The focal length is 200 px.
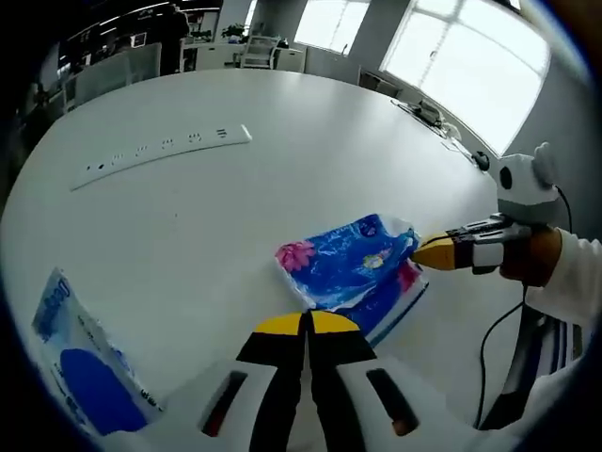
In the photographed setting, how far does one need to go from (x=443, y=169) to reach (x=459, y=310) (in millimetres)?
434

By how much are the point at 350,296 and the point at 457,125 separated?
2189mm

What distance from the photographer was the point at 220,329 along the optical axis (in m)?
0.117

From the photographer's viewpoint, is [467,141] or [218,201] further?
[467,141]

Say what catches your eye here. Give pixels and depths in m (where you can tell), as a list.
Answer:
- white table (282,161): 0.249 m
- white power strip (166,147): 0.209 m
- blue floral tissue pack (353,266): 0.165 m
- black cable (482,358)

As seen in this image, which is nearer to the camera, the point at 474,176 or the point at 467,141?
the point at 474,176

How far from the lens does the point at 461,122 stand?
1.331 m

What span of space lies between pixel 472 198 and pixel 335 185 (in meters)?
0.491

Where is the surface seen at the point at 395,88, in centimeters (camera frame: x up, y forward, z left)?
(148.5, 166.1, -97.8)

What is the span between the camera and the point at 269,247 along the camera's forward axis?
17.0 cm

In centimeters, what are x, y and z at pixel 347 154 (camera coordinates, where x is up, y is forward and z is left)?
(11.3, 31.0, -6.7)

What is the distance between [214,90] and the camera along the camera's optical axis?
36.9 centimetres

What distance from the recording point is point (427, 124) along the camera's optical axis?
0.897 m

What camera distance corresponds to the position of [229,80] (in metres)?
0.441

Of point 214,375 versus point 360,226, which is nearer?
point 214,375

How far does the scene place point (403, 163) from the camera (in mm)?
367

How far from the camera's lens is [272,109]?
35.1 cm

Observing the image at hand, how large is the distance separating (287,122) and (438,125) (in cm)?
126.4
